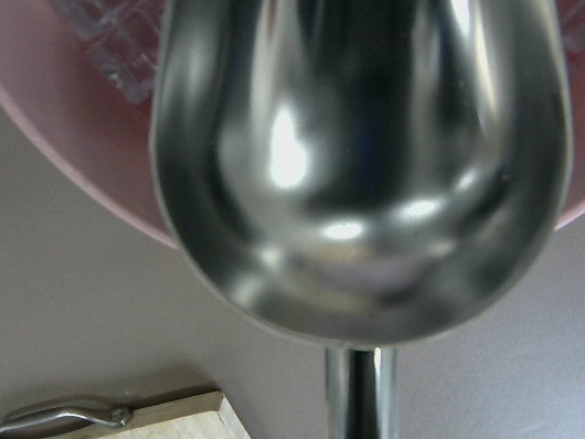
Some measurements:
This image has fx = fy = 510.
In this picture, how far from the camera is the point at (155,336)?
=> I'd say 0.297 m.
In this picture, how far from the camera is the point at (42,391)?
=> I'd say 0.322 m.
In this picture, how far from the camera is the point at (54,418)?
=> I'd say 0.317 m.
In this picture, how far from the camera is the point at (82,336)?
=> I'd say 0.300 m.
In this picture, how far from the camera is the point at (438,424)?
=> I'd say 0.317 m.
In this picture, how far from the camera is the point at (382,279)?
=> I'd say 0.117 m.
